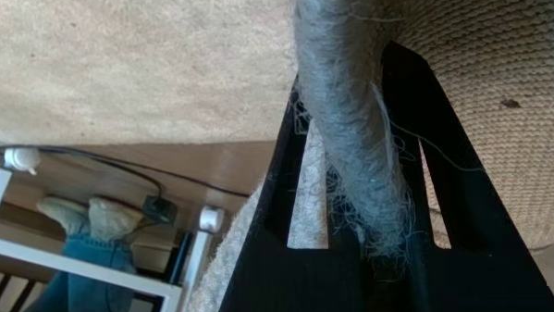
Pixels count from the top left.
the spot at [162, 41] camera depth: 42 centimeters
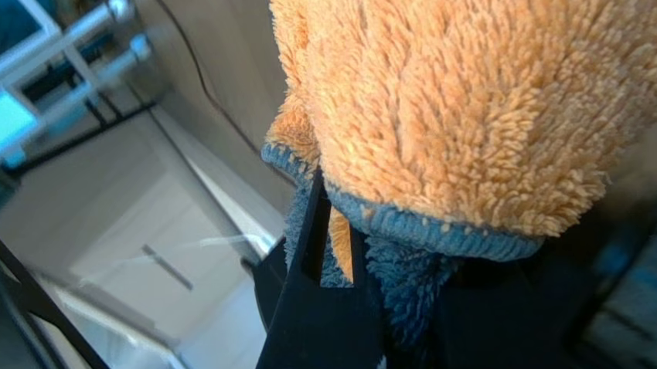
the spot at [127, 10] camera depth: 109 centimeters
